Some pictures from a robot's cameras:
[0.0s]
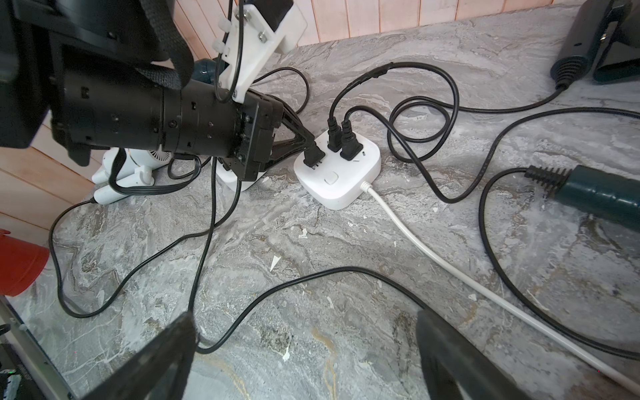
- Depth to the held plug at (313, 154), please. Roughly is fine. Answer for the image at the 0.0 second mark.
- About 0.29 metres from the camera.
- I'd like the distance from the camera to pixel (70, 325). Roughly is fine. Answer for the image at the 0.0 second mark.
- Estimated at 0.35 metres.
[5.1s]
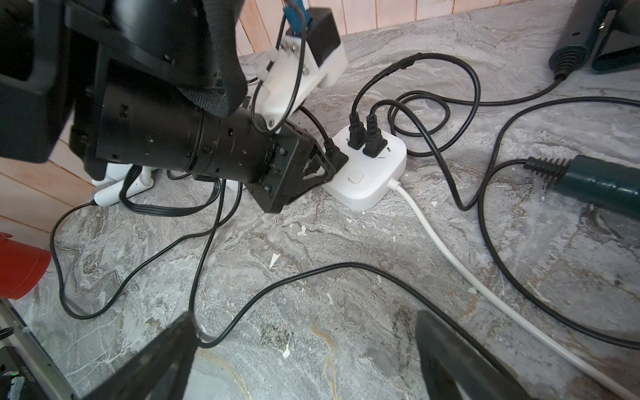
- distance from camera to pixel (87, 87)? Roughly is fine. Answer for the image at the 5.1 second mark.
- I'd estimate 0.11 metres.
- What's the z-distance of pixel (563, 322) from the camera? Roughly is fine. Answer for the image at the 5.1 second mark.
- The camera is 0.17 metres from pixel (563, 322).
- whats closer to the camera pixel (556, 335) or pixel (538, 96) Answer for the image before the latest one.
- It looks like pixel (556, 335) is nearer.
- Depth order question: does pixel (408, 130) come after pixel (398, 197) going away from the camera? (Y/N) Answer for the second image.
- Y
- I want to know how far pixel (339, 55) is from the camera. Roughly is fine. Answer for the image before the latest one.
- Roughly 0.49 metres from the viewpoint.
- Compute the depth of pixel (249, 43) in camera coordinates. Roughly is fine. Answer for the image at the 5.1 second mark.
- It's about 0.64 metres away.
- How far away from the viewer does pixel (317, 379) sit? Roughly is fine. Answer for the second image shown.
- It's 0.21 metres away.
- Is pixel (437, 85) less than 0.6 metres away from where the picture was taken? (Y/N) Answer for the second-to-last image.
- Y
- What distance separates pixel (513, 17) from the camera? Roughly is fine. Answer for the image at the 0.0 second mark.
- About 0.37 metres from the camera.
